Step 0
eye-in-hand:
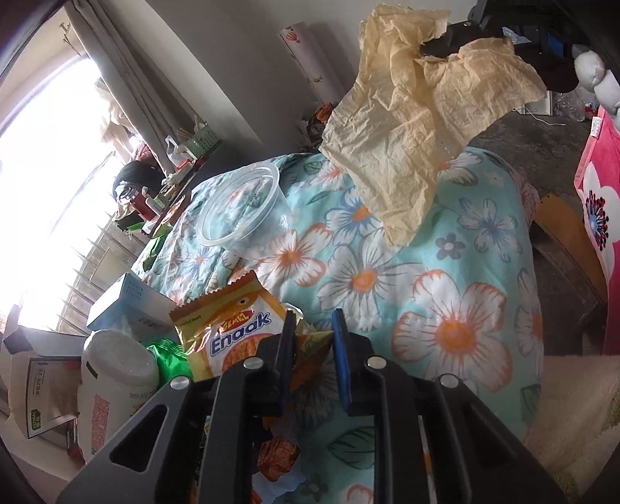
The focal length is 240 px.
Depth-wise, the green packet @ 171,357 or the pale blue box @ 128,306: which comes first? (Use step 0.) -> the green packet
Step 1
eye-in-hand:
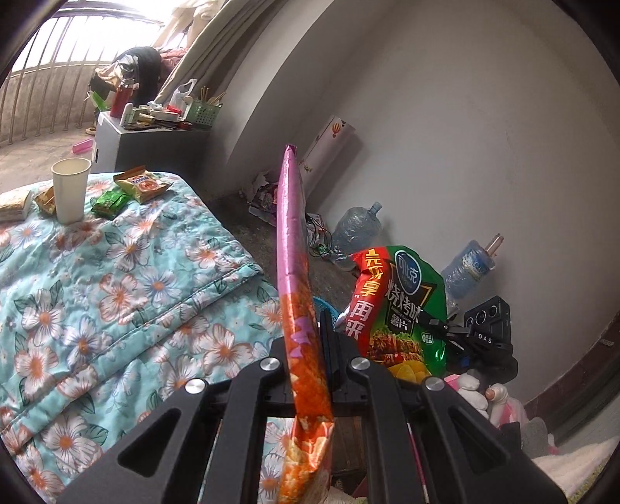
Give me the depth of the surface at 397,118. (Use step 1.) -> 135 centimetres
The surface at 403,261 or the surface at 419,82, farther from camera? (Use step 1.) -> the surface at 419,82
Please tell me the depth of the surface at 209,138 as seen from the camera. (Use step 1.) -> 121 centimetres
